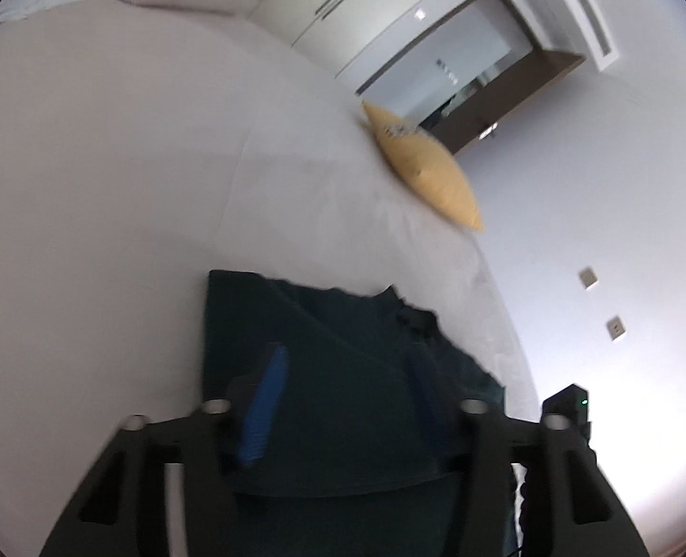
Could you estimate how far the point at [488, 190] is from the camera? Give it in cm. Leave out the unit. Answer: 211.0
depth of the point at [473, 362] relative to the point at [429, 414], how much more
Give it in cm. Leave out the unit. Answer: 38.7
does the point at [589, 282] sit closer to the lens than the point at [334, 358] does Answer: No.
